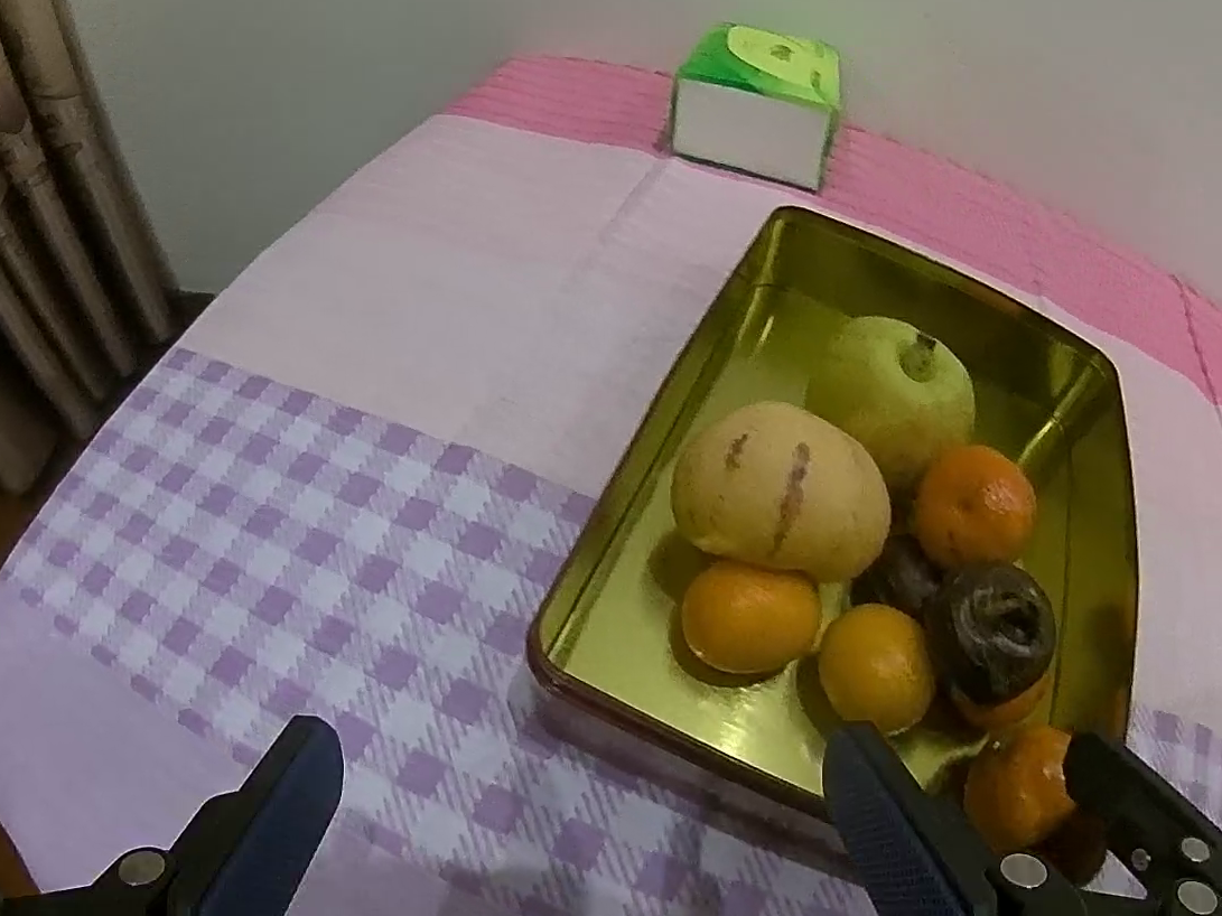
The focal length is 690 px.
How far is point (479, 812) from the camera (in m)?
0.19
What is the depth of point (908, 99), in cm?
38.1
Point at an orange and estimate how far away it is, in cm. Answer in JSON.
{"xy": [978, 503], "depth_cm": 18.3}
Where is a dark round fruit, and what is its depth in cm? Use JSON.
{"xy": [990, 619], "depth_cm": 16.3}
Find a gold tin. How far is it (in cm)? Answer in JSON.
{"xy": [1046, 392], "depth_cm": 26.7}
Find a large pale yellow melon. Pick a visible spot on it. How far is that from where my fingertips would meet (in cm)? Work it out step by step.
Where the fingertips would meet: pixel (578, 716), depth ≈ 13.1 cm
Large pale yellow melon: pixel (773, 488), depth ≈ 17.5 cm
Forward = object depth - fingertip depth = 17.5 - 13.1 = 4.4 cm
Right of the fingertips ≈ 5.1 cm
Down from the fingertips ≈ -4.7 cm
Straight-line distance = sqrt(forward^2 + right^2 + down^2) = sqrt(4.4^2 + 5.1^2 + (-4.7)^2) = 8.2 cm
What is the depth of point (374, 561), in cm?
22.9
